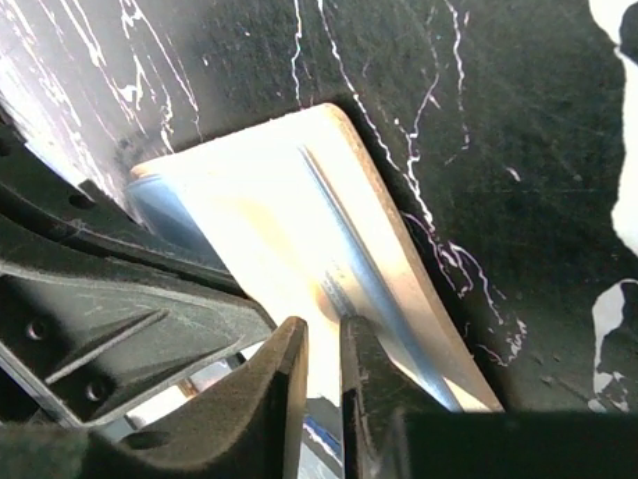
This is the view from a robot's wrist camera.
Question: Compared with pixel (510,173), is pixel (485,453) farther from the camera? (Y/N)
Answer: N

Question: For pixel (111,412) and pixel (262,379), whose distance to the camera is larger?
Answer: pixel (111,412)

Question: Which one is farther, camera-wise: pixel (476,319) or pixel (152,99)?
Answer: pixel (152,99)

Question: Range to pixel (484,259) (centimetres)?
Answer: roughly 10.6 cm

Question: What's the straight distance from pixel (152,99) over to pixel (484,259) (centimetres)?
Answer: roughly 13.9 cm

